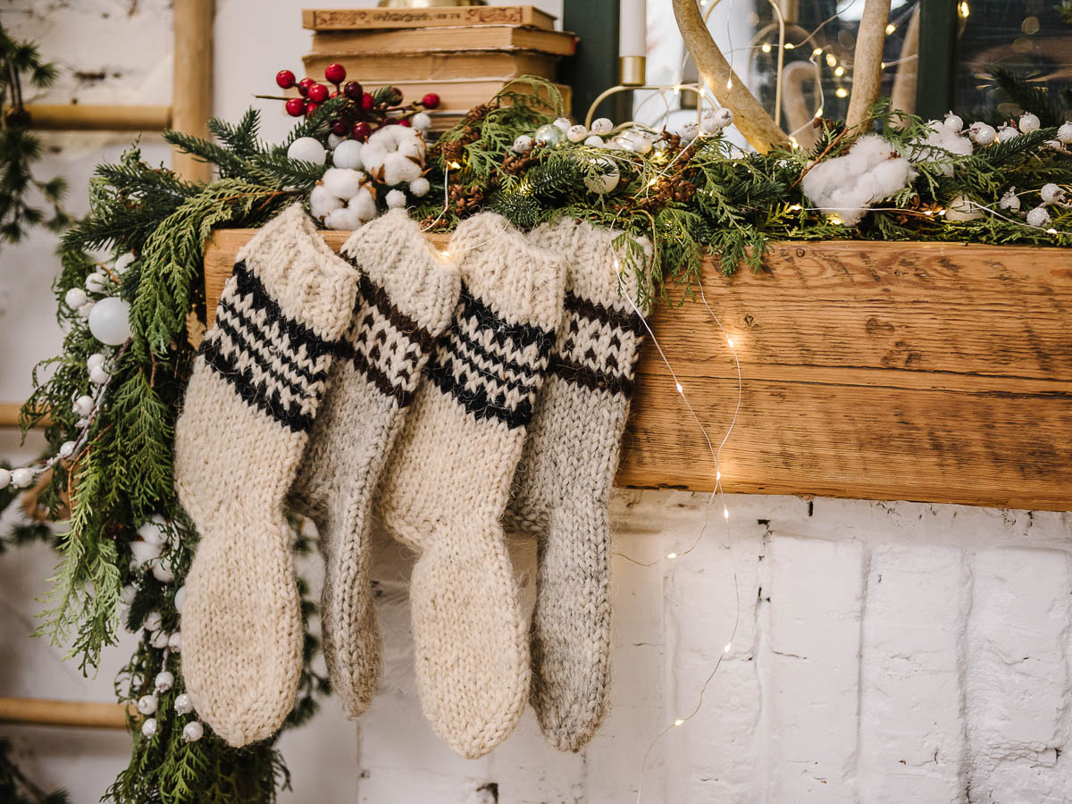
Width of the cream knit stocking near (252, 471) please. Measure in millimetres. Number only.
85
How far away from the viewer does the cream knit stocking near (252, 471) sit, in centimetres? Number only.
69
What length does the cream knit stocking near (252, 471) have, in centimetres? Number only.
39
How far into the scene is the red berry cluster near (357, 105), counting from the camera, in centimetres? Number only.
76
